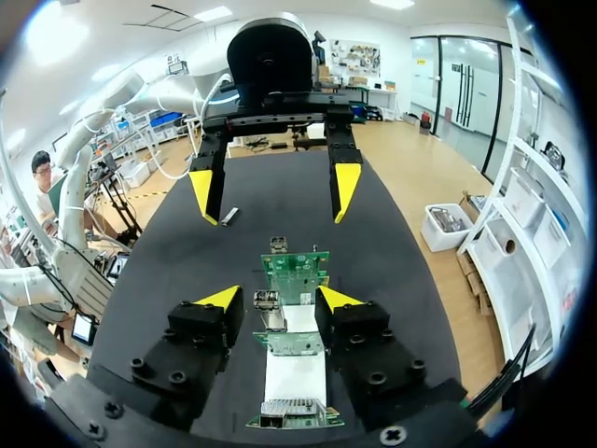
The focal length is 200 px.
depth at the spot at (431, 226): 44.0 inches
the spot at (156, 229) camera range: 18.2 inches
distant one of the spot at (228, 164), the spot at (321, 279): the spot at (228, 164)
larger camera distance the spot at (368, 134) or the spot at (161, 228): the spot at (368, 134)
the spot at (225, 217) depth value: 18.3 inches
straight-line distance the spot at (321, 279) to the spot at (431, 226): 52.5 inches
